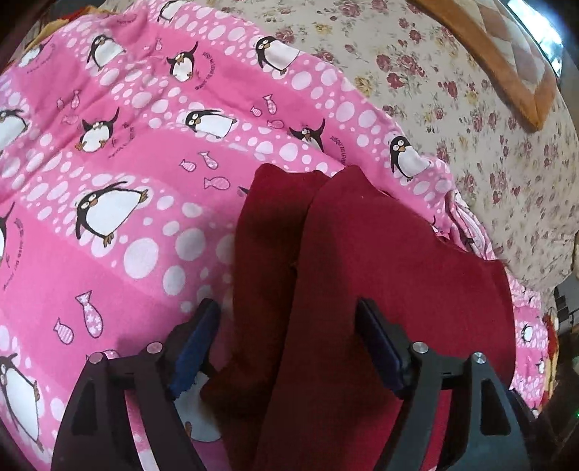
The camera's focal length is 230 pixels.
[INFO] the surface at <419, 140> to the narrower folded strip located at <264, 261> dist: 26 cm
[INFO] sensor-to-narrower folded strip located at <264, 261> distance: 11 cm
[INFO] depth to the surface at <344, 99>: 21 cm
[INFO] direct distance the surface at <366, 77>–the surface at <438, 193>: 17 cm
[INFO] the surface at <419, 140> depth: 24 cm
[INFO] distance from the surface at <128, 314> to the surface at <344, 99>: 26 cm
